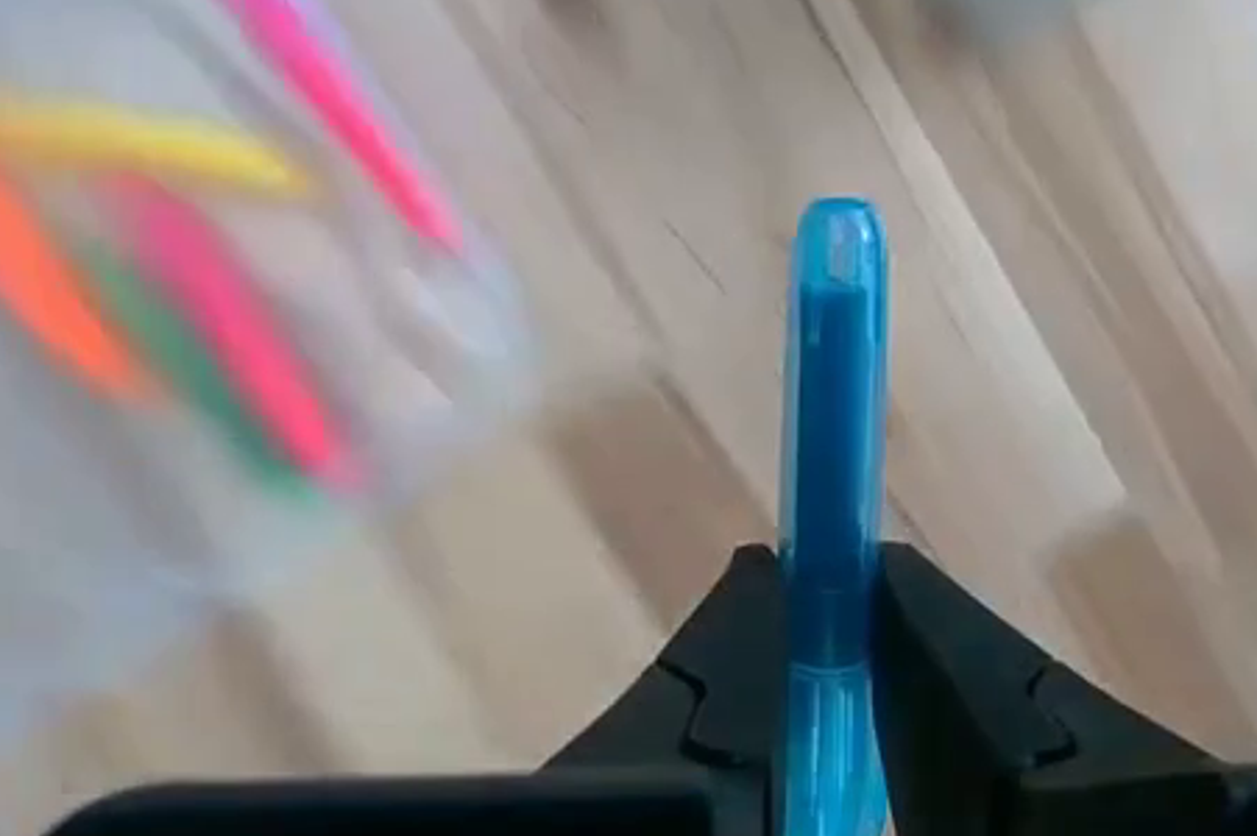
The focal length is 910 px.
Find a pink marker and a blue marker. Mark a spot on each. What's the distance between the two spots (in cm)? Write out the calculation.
Pink marker: at (182, 249), depth ~ 23.6 cm
Blue marker: at (831, 483), depth ~ 9.8 cm
Difference across the image ~ 16.6 cm
Depth difference = 23.6 - 9.8 = 13.8 cm
Distance = sqrt(difference across the image**2 + depth difference**2) = sqrt(16.6**2 + 13.8**2) = 21.6 cm
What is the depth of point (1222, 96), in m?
0.26
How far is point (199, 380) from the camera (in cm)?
23.7
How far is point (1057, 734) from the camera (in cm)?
6.2
